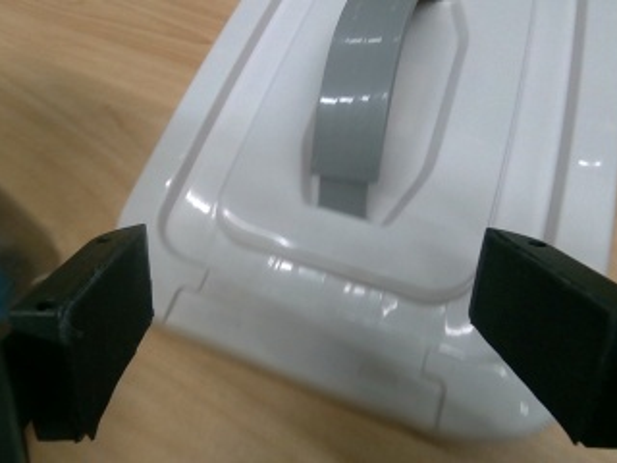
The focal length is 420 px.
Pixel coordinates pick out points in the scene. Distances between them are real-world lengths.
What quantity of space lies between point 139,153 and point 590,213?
0.180 m

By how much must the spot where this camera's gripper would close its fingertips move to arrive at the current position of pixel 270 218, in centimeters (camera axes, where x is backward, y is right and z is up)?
(-4.6, -1.3, 1.1)

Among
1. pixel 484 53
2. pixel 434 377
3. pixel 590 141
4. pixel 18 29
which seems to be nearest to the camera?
pixel 434 377

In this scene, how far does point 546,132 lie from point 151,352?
17.1 cm

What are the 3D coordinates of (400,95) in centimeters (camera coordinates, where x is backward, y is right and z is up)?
(-17.9, 3.8, 5.7)

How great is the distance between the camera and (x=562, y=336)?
78 mm

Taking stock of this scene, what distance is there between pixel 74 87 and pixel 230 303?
14.8cm

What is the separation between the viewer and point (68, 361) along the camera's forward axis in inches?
2.44

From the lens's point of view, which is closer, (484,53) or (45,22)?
(484,53)

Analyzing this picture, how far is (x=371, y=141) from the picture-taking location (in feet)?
0.466

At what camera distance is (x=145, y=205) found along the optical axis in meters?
0.161

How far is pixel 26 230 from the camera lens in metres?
0.171

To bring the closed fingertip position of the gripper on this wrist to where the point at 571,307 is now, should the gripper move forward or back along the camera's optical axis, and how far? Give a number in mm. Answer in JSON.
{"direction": "back", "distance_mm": 36}

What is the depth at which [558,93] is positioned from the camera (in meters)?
0.176

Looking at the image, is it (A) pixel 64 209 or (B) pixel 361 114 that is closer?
(B) pixel 361 114

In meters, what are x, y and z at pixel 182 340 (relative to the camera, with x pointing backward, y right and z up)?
(-0.149, -0.046, -0.040)

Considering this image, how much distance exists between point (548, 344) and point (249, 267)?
0.096m

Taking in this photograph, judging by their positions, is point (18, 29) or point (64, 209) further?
point (18, 29)

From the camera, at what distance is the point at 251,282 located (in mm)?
149

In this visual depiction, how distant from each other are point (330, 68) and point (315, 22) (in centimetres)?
8.3

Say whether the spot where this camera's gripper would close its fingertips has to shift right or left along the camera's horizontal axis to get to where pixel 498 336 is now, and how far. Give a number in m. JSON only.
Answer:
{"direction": "right", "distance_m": 0.043}

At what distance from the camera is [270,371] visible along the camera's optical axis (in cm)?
14.3

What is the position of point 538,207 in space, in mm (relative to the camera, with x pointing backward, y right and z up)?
(-161, 83, 9)

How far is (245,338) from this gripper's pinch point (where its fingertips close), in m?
0.049

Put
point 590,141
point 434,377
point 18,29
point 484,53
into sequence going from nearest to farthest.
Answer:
point 434,377 → point 590,141 → point 484,53 → point 18,29

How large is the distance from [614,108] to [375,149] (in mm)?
100

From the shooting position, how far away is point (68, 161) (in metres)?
0.185
